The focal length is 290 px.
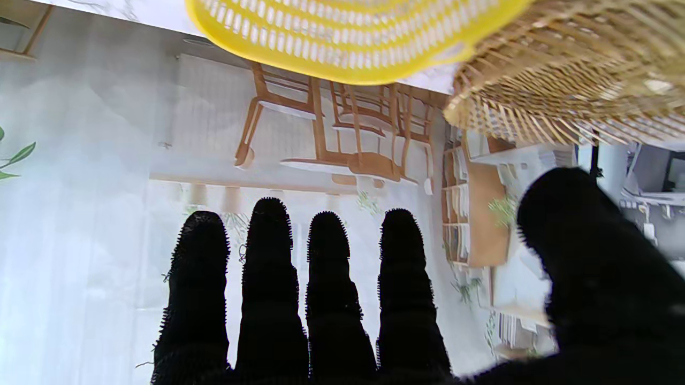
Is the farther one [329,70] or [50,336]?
[50,336]

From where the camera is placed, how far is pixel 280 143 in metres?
0.612

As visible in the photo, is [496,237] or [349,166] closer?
[349,166]

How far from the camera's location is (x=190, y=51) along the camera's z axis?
1.827 feet

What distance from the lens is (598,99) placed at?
372mm

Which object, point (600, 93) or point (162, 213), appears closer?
point (600, 93)

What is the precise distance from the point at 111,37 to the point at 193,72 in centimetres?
13.6

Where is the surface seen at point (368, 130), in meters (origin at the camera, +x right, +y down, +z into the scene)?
(0.082, -0.161, 0.717)

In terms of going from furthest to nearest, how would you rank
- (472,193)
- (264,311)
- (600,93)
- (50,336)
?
(472,193) → (50,336) → (600,93) → (264,311)

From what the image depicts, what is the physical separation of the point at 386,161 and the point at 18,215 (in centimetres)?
67.9

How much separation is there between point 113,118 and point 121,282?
268 mm

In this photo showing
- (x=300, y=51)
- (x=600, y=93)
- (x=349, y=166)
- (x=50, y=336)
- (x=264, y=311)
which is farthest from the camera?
(x=349, y=166)

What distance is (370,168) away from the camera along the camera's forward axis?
0.701 metres

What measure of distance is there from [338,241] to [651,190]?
292.1 cm

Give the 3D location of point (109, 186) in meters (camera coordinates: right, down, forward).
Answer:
(-0.364, -0.015, 0.469)

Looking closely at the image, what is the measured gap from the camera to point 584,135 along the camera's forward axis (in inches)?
15.72

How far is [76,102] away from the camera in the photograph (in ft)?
1.524

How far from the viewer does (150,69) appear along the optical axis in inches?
20.49

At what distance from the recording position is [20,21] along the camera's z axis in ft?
1.463

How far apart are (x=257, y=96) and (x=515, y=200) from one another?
0.957 meters

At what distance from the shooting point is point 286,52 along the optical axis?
9.08 inches

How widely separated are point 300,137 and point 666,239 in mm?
2990

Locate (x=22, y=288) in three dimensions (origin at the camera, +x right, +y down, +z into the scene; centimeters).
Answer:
(-44.6, 13.2, 40.8)
